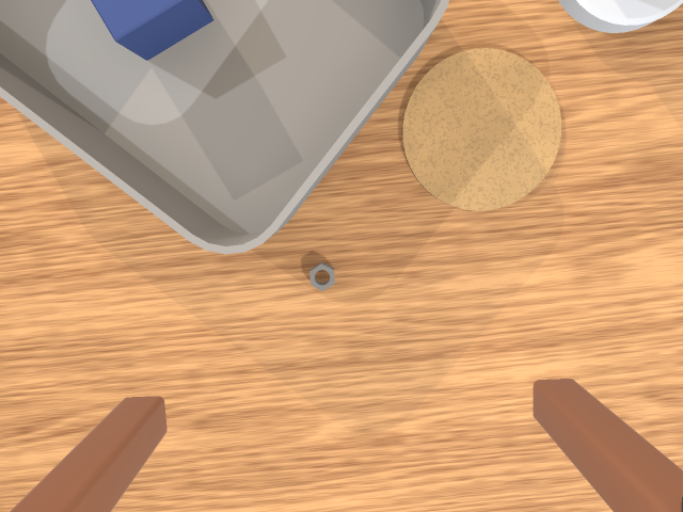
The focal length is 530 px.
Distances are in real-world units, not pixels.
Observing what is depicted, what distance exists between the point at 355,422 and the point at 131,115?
25.7 centimetres

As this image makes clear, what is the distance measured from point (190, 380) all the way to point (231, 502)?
0.317 feet

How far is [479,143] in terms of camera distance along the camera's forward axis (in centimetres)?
34.2

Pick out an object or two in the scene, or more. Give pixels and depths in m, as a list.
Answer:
- coaster (481, 129): 0.340 m
- nut (319, 284): 0.352 m

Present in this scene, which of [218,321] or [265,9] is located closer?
[265,9]

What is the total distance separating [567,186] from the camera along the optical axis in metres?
0.35

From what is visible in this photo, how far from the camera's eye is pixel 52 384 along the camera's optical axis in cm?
37.0

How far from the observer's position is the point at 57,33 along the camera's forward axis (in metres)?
0.33

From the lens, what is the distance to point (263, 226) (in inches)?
13.81

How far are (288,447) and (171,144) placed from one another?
22.4cm

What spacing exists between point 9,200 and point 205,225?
0.14m

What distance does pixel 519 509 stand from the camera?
383 millimetres

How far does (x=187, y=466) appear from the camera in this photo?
379 millimetres

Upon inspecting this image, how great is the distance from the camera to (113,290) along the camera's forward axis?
360 mm

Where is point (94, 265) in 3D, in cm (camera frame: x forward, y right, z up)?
(35.8, -16.8, -0.6)

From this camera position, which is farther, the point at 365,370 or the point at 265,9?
the point at 365,370

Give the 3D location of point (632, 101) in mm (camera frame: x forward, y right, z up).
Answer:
(342, 189, 100)

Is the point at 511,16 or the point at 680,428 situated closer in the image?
the point at 511,16
